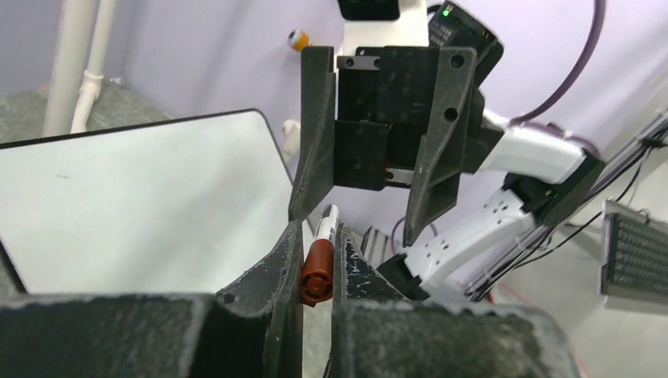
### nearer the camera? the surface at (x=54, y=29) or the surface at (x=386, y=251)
The surface at (x=54, y=29) is closer to the camera.

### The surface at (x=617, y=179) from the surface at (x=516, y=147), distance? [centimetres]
Close to 46.3 centimeters.

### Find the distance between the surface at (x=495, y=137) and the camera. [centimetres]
I'd estimate 36.9 centimeters.

